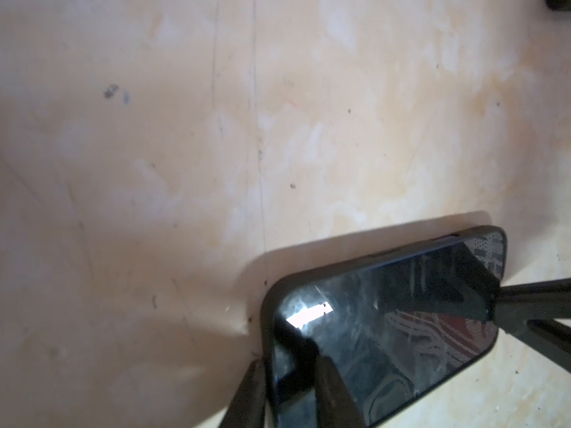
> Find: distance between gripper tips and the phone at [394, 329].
5.3 centimeters.
